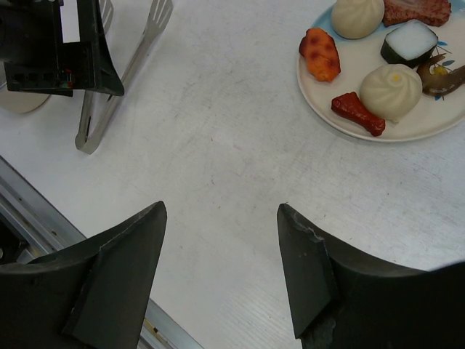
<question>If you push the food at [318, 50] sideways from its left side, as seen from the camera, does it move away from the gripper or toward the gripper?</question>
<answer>away from the gripper</answer>
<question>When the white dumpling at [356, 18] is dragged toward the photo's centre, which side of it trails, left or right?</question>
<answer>right</answer>
